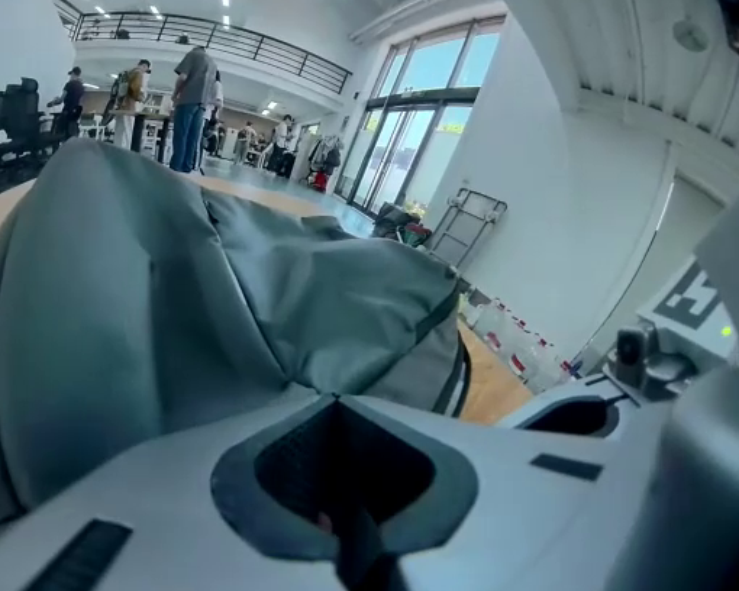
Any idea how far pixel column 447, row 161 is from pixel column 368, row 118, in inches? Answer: 112 inches
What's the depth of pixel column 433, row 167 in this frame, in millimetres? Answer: 3174 millimetres
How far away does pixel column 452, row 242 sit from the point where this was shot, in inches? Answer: 98 inches
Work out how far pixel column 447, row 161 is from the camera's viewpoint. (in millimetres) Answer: 2989 millimetres
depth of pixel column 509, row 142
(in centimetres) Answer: 203 centimetres
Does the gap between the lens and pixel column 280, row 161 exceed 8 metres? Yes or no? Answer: no
